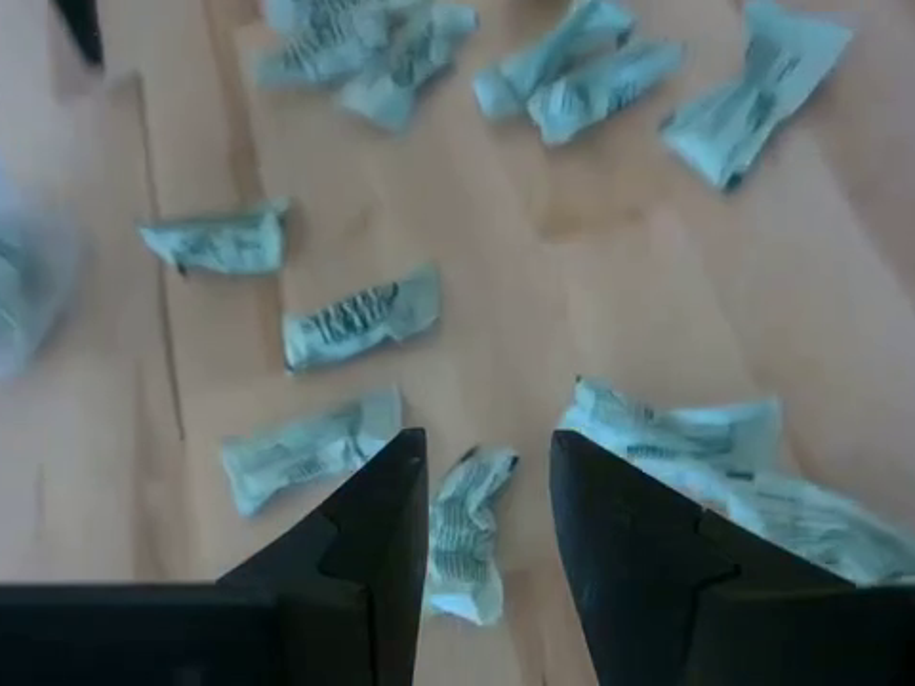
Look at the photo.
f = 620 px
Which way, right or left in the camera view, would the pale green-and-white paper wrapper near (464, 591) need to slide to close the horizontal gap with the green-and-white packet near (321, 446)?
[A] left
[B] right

A

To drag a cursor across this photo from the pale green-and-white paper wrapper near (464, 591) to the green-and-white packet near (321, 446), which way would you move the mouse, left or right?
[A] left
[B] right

A

